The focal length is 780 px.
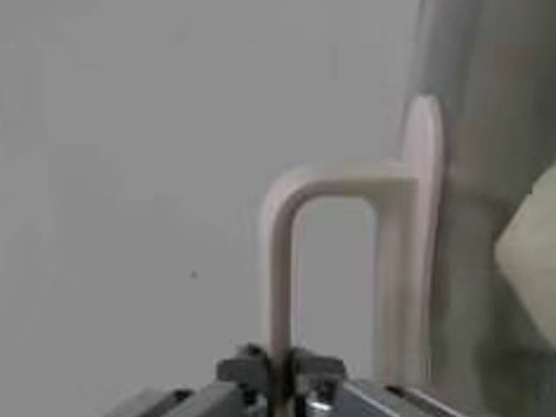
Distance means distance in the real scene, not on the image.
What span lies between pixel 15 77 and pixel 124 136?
0.078 meters

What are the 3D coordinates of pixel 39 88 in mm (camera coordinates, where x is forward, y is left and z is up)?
(485, 153, 76)

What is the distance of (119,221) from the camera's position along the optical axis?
1.660 feet

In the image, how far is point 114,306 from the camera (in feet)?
1.699

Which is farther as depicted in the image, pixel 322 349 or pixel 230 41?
pixel 322 349

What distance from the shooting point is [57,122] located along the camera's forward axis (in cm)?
49.0

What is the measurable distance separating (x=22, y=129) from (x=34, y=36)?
0.059 m

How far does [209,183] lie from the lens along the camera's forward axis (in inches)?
19.94

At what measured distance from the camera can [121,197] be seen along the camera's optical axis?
1.651 feet

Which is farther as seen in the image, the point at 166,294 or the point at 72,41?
the point at 166,294

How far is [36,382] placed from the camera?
20.65 inches

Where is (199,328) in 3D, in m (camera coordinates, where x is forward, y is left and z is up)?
(0.526, 0.054, -0.080)

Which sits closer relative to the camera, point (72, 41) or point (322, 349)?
point (72, 41)

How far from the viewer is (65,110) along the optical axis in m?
0.489

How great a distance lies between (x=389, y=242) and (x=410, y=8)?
0.928ft

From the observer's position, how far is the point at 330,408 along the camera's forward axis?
0.207m

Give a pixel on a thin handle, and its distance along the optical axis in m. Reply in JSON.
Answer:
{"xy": [330, 273], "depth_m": 0.524}

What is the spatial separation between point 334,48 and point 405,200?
0.881ft
